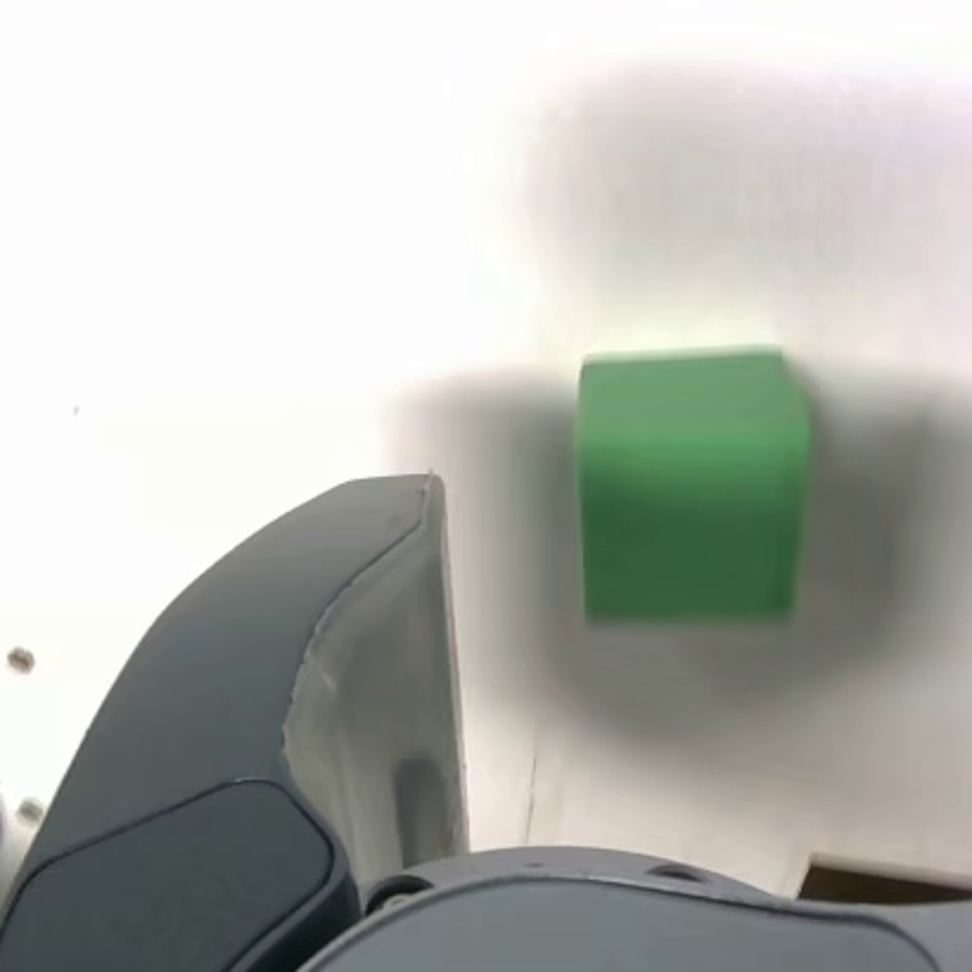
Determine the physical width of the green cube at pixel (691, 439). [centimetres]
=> 3.9 centimetres.
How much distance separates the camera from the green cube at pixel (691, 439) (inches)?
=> 6.2 inches.
